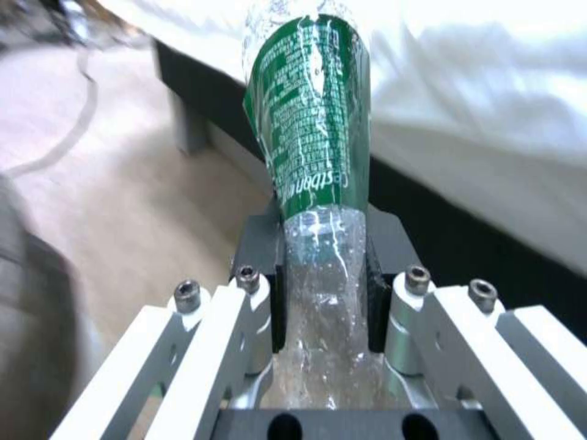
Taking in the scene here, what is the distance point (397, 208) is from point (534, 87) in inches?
8.49

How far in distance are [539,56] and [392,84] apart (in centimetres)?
11.2

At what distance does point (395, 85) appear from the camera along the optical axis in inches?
10.94

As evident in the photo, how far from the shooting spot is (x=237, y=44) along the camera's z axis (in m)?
0.459

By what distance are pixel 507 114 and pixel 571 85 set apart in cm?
3.5

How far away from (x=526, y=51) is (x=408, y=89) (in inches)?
3.48

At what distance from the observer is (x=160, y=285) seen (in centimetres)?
63.5

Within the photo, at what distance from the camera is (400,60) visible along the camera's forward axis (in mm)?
271

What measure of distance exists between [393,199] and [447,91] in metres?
0.171

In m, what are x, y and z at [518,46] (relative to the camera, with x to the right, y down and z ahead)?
(0.153, -0.089, 0.203)

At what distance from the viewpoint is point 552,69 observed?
0.190 m

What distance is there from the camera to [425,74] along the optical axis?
0.257m

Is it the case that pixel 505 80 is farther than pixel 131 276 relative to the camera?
No

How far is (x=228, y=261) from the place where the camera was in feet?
2.240

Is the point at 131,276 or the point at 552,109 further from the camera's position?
the point at 131,276

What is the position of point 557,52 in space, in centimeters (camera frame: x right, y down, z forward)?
(16.7, -7.9, 18.7)

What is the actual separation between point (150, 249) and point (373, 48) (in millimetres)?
614

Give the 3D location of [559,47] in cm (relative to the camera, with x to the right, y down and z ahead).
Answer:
(16.7, -8.1, 18.7)

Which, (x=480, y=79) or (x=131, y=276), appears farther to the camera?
(x=131, y=276)

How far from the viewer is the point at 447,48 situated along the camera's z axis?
0.786 ft

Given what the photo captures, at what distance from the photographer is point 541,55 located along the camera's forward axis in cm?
19.3
